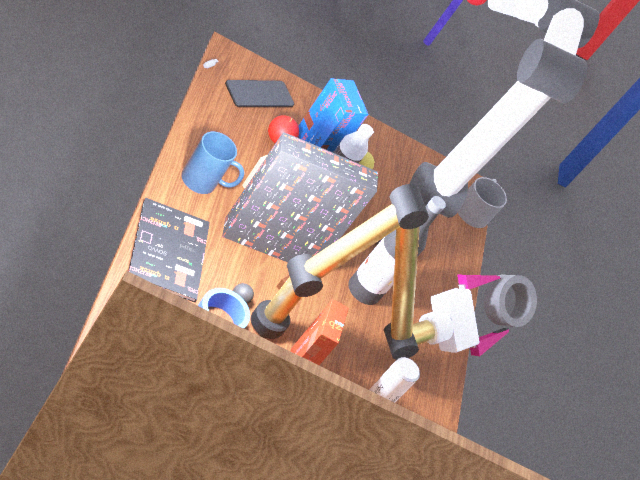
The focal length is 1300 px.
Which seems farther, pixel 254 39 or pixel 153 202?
pixel 254 39

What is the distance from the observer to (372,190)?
2.468 meters

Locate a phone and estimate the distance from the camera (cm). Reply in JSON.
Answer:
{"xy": [259, 93], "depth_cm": 290.2}

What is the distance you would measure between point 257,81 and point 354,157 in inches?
12.83

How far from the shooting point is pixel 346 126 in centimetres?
277.8

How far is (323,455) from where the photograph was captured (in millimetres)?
2072

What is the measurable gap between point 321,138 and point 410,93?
1506 mm

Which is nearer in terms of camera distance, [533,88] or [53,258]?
[533,88]

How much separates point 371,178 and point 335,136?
0.336 metres

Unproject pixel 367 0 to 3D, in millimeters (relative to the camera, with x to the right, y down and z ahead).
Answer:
(164, -826, 4471)

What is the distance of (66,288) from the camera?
10.294 ft

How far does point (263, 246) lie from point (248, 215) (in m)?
0.092

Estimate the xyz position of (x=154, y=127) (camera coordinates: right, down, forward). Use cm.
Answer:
(-46.1, -31.3, 361.1)

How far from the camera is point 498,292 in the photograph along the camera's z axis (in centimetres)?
266.2

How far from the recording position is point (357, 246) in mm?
2328

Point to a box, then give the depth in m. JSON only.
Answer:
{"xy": [299, 200], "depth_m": 2.502}

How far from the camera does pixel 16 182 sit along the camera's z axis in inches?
128.49

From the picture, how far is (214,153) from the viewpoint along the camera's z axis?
2.653 meters

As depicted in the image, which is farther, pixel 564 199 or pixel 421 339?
pixel 564 199
